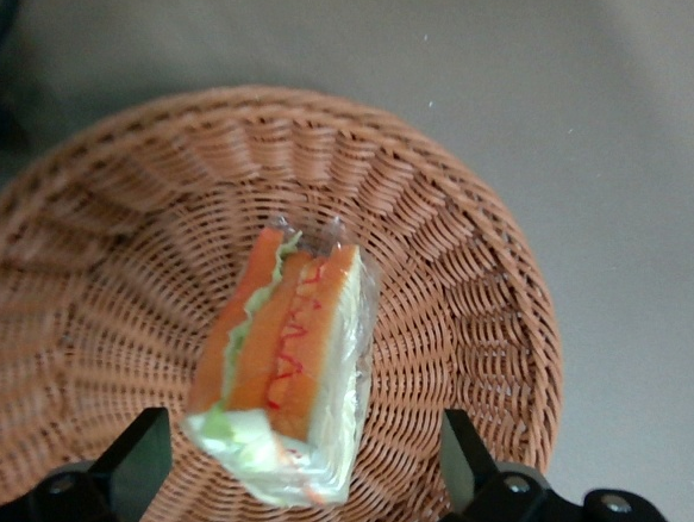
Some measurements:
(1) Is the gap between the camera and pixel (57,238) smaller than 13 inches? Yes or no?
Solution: yes
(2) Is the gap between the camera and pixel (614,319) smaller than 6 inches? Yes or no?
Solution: no
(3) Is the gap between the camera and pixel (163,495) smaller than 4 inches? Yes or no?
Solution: no
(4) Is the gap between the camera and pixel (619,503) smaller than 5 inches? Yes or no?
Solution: yes
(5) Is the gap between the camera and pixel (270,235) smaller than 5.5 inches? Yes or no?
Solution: no
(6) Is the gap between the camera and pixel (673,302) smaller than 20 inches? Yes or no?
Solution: yes
